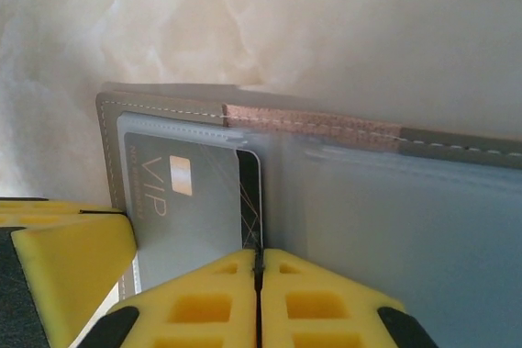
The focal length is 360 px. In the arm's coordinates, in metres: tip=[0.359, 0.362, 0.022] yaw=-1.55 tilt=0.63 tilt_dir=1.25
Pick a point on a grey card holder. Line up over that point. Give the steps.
Grey card holder: pixel (436, 218)
Spot straight below the gripper: (277, 252)
Gap right in the picture ≈ 0.037 m
Gap up in the picture ≈ 0.021 m
Picture right, in the arm's axes = (cos(yaw), sin(yaw)) = (cos(-1.55), sin(-1.55)) = (0.021, -1.000)
Picture up, in the arm's axes = (-sin(yaw), cos(yaw)) = (1.000, 0.021)
Move = gap right × picture right + gap up × picture up = 0.037 × (0.021, -1.000) + 0.021 × (1.000, 0.021) = (0.022, -0.037) m
Target = tip + move = (0.359, 0.362) + (0.022, -0.037) = (0.381, 0.325) m
Distance to move = √(0.022² + (-0.037)²) = 0.043 m
Lined up before moving (within 0.02 m)? 0.043 ≥ 0.02, so no
